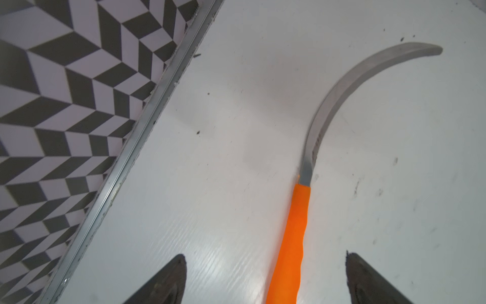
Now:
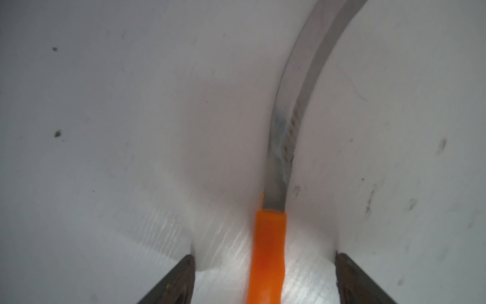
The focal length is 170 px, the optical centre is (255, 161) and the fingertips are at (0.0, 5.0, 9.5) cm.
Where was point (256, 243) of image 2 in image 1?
[292, 201]
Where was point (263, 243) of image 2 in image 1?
[297, 200]
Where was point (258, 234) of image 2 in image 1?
[294, 197]
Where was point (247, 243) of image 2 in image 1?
[286, 204]
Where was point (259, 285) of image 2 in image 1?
[293, 226]
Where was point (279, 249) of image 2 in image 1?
[305, 205]
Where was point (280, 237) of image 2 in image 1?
[306, 199]
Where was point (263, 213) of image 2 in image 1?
[298, 185]
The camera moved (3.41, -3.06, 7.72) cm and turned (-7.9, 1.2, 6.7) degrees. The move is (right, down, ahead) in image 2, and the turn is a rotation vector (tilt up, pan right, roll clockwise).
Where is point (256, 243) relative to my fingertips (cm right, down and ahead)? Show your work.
In image 1: (292, 201)
Lens distortion: small
With the camera's turn undone = (292, 201) rotated by (7.9, -1.2, -6.7) degrees = (291, 173)
Shift in y = 173 - 243 = -70 px
Pixels from centre = 173 - 161 = 12 px
Depth = (focal length × move down - pixels from centre × move ahead) / shift = (170 × (-3.06) - 12 × 7.72) / (-70) = (-520.2 - 92.64) / (-70) = -612.84 / (-70) = 8.8 cm
Right of the camera ≈ 0.0 cm
Down from the camera ≈ 3.9 cm
From the fingertips = (right, down, depth) - fingertips = (0.0, 3.9, 8.8) - (0.0, 5.0, 9.5) = (0.0, -1.1, -0.7) cm
Between the fingers? maybe
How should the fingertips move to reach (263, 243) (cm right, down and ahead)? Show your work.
In image 1: (297, 200)
Lens distortion: small
With the camera's turn undone = (297, 200) rotated by (7.9, -1.2, -6.7) degrees = (295, 171)
Shift in y = 171 - 243 = -72 px
Pixels from centre = 171 - 161 = 10 px
Depth = (focal length × move down - pixels from centre × move ahead) / shift = (170 × (-3.06) - 10 × 7.72) / (-72) = (-520.2 - 77.2) / (-72) = -597.4 / (-72) = 8.3 cm
Right of the camera ≈ 0.4 cm
Down from the camera ≈ 3.7 cm
From the fingertips = (right, down, depth) - fingertips = (0.4, 3.7, 8.3) - (0.0, 5.0, 9.5) = (0.4, -1.3, -1.2) cm
Between the fingers? maybe
